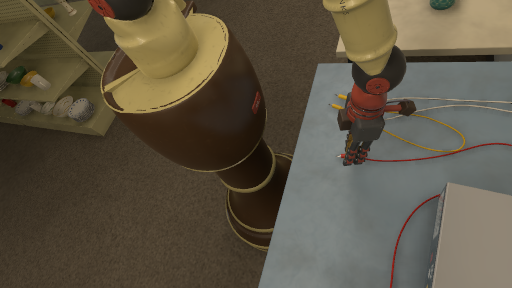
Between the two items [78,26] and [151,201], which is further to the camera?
[78,26]

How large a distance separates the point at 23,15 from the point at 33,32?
7.54 inches

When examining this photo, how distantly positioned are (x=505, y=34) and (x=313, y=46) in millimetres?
1502

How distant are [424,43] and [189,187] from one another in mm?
1543

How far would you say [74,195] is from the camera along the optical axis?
7.321 feet

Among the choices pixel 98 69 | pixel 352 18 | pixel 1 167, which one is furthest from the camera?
pixel 1 167

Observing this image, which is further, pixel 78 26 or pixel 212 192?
pixel 78 26

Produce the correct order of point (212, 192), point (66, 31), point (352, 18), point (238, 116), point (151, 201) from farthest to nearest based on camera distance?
point (66, 31) → point (151, 201) → point (212, 192) → point (238, 116) → point (352, 18)

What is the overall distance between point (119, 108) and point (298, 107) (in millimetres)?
1430

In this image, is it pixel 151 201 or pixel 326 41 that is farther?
pixel 326 41

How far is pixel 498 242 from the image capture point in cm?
49.9

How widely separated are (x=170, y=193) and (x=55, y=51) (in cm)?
152.1

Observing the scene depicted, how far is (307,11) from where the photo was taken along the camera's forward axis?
2.44 m

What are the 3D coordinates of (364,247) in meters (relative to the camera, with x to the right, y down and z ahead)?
(0.244, 0.233, 0.644)

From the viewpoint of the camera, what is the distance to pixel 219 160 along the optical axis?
2.696ft

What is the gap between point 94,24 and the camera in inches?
143.18

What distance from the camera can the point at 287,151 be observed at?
1.82 meters

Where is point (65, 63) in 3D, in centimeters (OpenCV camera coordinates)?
(-152.1, -64.3, 229.0)

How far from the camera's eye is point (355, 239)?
0.66 meters

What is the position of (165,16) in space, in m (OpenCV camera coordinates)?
(-0.193, -0.272, 0.611)

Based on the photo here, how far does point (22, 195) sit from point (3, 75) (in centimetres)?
102.9

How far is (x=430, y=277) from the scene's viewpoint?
0.53 meters

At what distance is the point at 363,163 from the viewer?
74.1 centimetres
